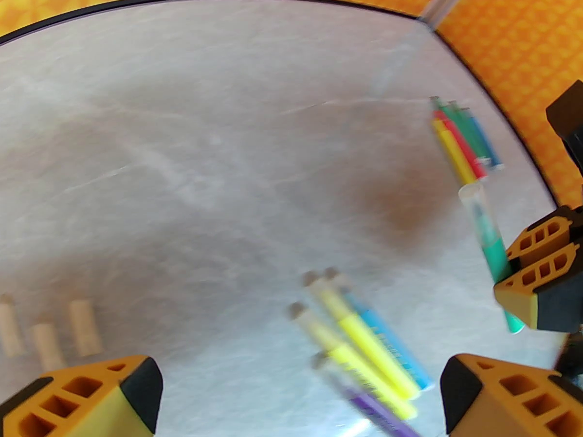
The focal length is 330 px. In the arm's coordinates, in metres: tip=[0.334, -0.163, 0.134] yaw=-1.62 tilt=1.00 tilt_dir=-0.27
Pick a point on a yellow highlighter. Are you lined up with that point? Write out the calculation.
Yellow highlighter: pixel (343, 355)
Spot straight below the gripper: (216, 366)
Error right in the image ≈ 0.089 m
Error up in the image ≈ 0.009 m
Image right, in the arm's axes = (cos(yaw), sin(yaw)) = (cos(-1.62), sin(-1.62)) = (-0.049, -0.999)
Image up, in the arm's axes = (-sin(yaw), cos(yaw)) = (0.999, -0.049)
Move = error right · image right + error up · image up = 0.089 · (-0.049, -0.999) + 0.009 · (0.999, -0.049) = (0.005, -0.089) m
New position = tip + move = (0.334, -0.163) + (0.005, -0.089) = (0.339, -0.252) m
Distance to move = √(0.005² + (-0.089)²) = 0.089 m
Lined up (within 0.02 m)? 0.089 ≥ 0.02, so no
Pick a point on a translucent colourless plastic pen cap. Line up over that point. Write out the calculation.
Translucent colourless plastic pen cap: pixel (473, 197)
Spot straight below the gripper: (216, 366)
Error right in the image ≈ 0.108 m
Error up in the image ≈ 0.076 m
Image right, in the arm's axes = (cos(yaw), sin(yaw)) = (cos(-1.62), sin(-1.62)) = (-0.049, -0.999)
Image up, in the arm's axes = (-sin(yaw), cos(yaw)) = (0.999, -0.049)
Move = error right · image right + error up · image up = 0.108 · (-0.049, -0.999) + 0.076 · (0.999, -0.049) = (0.071, -0.112) m
New position = tip + move = (0.334, -0.163) + (0.071, -0.112) = (0.405, -0.275) m
Distance to move = √(0.071² + (-0.112)²) = 0.133 m
Lined up before moving (within 0.02 m)? 0.133 ≥ 0.02, so no
